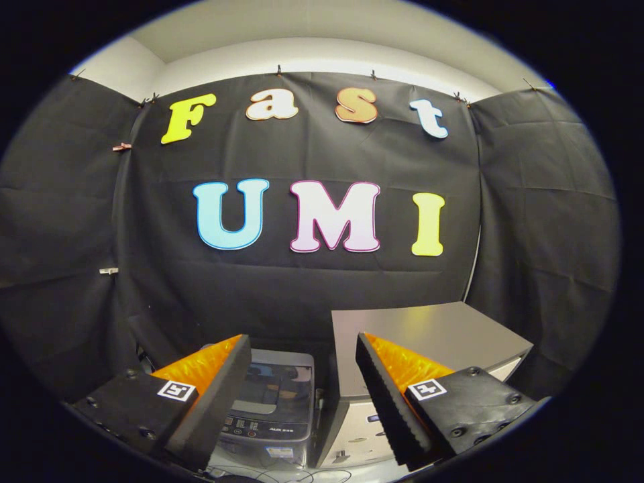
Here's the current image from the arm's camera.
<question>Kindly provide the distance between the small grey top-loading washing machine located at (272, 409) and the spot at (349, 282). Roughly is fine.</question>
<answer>61 centimeters</answer>
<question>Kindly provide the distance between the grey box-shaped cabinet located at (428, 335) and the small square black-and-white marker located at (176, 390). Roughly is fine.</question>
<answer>42 centimeters</answer>
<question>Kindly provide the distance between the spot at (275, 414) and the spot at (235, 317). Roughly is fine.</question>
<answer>58 centimeters</answer>
